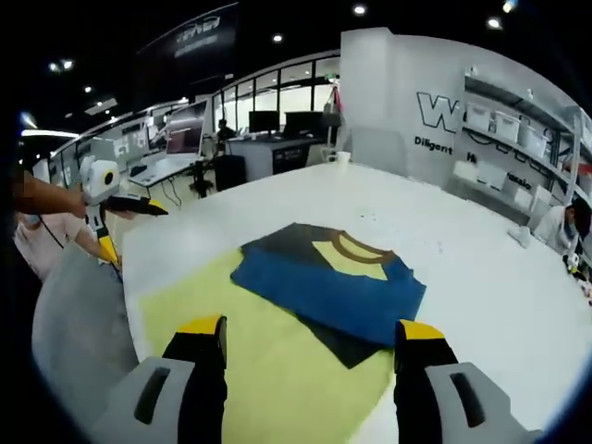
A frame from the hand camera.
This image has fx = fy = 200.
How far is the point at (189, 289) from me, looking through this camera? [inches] Around 11.4 inches.
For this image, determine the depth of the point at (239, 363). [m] Around 0.191 metres.
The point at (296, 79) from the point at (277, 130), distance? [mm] Around 1656 millimetres.
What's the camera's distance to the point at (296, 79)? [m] Around 3.247 metres.
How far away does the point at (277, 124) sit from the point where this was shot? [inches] Around 112.3 inches.
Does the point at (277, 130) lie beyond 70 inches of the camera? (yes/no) Yes.
